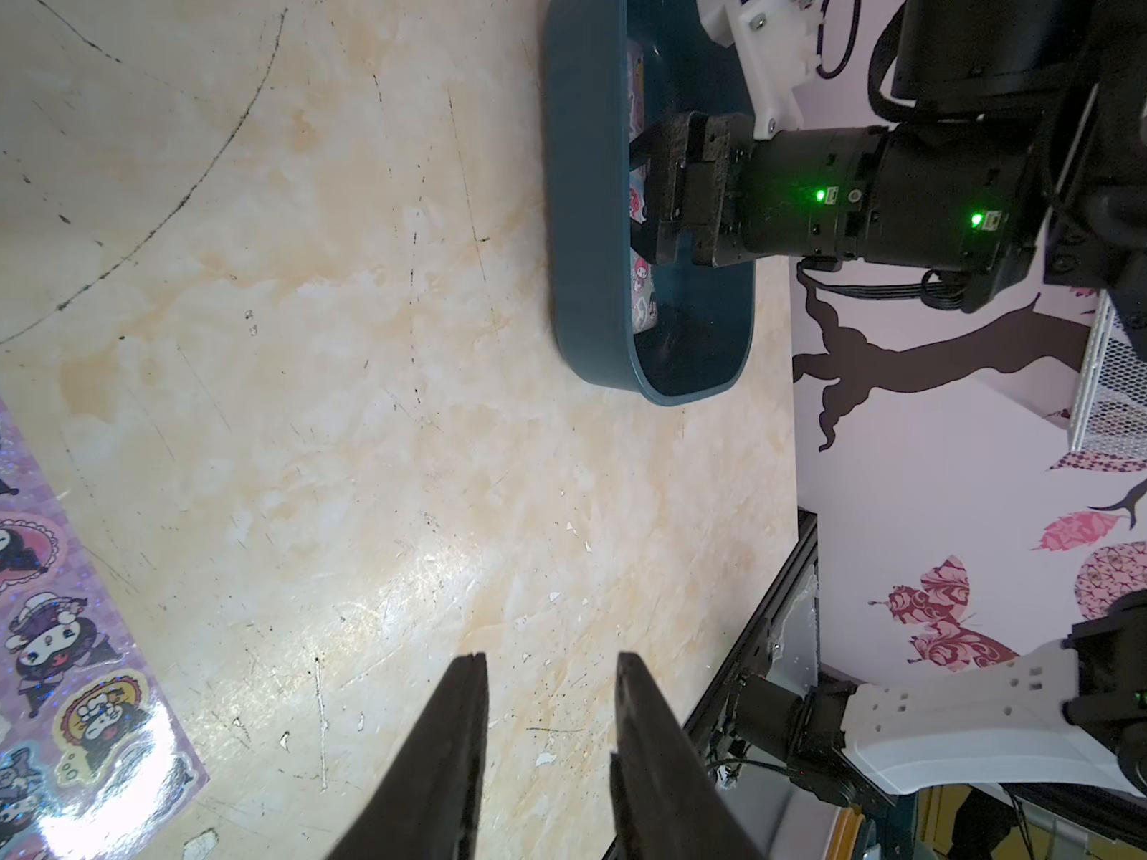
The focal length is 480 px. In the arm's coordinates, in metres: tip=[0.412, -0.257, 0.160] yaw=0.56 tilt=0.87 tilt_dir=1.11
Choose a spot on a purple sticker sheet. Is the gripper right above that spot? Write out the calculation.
Purple sticker sheet: pixel (21, 750)
Where the gripper would land: (292, 531)
Offset right in the image ≈ -0.078 m
Offset up in the image ≈ -0.047 m
Image right, in the arm's axes = (cos(yaw), sin(yaw)) = (cos(0.56), sin(0.56)) = (0.847, 0.531)
Image up, in the arm's axes = (-sin(yaw), cos(yaw)) = (-0.531, 0.847)
Move = offset right × image right + offset up × image up = -0.078 × (0.847, 0.531) + (-0.047) × (-0.531, 0.847) = (-0.041, -0.081) m
Target = tip + move = (0.412, -0.257) + (-0.041, -0.081) = (0.371, -0.338) m
Distance to move = √((-0.041)² + (-0.081)²) = 0.091 m
Lined up (within 0.02 m)? 0.091 ≥ 0.02, so no
